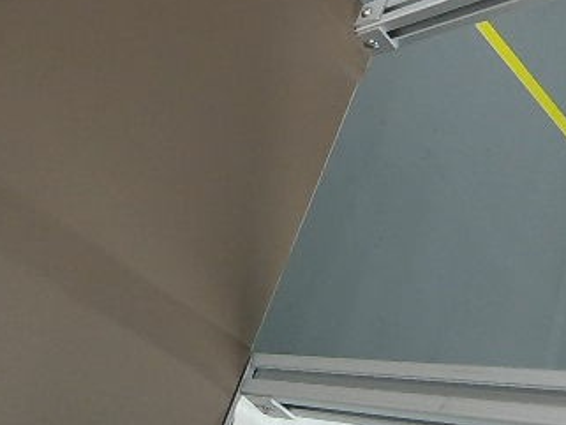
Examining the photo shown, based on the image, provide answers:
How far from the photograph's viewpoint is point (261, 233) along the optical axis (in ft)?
1.91

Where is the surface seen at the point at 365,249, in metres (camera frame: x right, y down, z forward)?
(0.155, 0.070, 1.591)

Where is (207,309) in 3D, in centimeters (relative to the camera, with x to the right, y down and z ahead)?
(-5.0, 6.3, 53.4)

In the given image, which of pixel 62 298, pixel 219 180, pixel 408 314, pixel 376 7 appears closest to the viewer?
pixel 62 298

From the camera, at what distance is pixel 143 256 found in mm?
501

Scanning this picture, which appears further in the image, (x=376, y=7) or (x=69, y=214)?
(x=376, y=7)

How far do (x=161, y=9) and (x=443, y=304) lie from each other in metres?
1.30

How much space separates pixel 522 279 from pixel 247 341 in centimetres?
151.6

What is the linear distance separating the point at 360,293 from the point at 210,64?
1042 millimetres

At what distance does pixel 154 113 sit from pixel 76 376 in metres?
0.18

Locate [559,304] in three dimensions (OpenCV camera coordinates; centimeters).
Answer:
(65.2, 21.5, 205.5)

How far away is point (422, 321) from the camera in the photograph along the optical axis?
168.2cm

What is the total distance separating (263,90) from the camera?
606 millimetres

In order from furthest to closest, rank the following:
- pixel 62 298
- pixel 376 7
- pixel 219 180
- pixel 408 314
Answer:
pixel 408 314
pixel 376 7
pixel 219 180
pixel 62 298

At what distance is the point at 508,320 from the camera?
6.198 feet

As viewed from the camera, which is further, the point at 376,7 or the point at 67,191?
the point at 376,7

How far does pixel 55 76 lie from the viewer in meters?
0.47

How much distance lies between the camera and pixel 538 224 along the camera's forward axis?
2.07 metres

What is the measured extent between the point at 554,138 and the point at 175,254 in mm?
1889

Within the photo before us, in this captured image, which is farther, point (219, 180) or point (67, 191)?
point (219, 180)

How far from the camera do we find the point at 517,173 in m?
2.05

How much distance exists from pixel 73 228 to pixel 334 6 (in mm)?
334

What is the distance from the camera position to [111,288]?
1.577ft
